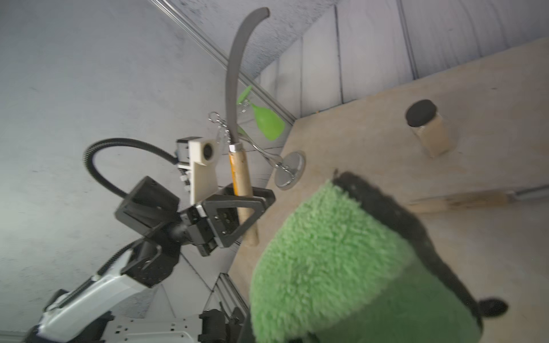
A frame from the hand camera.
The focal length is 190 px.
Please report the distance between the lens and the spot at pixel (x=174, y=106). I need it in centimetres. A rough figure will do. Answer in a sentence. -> The camera depth at the spot at pixel (x=174, y=106) is 65 cm.
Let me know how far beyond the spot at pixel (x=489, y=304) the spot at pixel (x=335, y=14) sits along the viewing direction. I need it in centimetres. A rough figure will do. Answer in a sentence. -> Taking the spot at pixel (x=489, y=304) as the reference, the spot at pixel (x=335, y=14) is farther away by 21 cm.
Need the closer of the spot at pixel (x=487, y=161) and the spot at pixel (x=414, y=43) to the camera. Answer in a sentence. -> In this photo, of the spot at pixel (x=487, y=161) and the spot at pixel (x=414, y=43), the one closer to the camera is the spot at pixel (x=487, y=161).
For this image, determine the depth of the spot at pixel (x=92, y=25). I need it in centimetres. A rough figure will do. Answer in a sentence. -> The spot at pixel (x=92, y=25) lies at roughly 53 cm from the camera.
